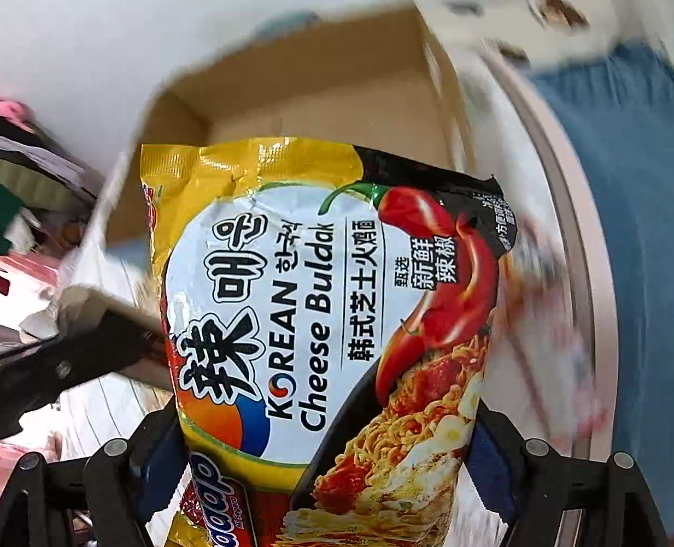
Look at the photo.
The z-distance from the camera to the wide yellow noodle packet @ 328,342 is 8.2 cm.
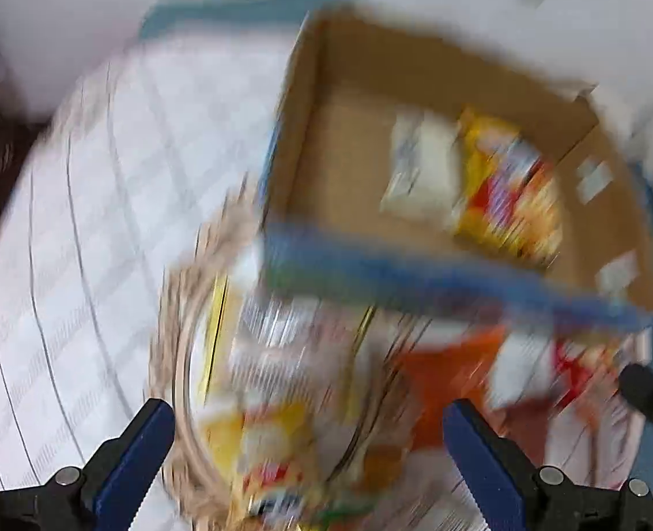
The z-distance from the camera to the pale wrapped bar @ 420,163 is 30.3 cm.
